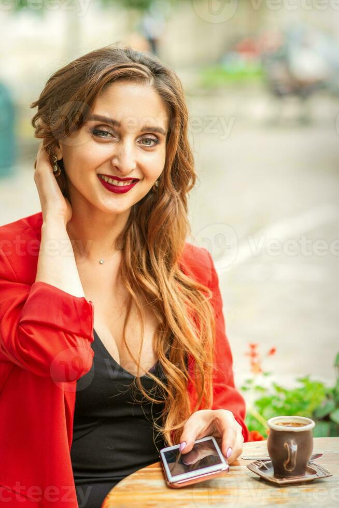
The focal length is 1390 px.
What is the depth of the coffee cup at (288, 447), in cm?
157.9
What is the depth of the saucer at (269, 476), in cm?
159.7
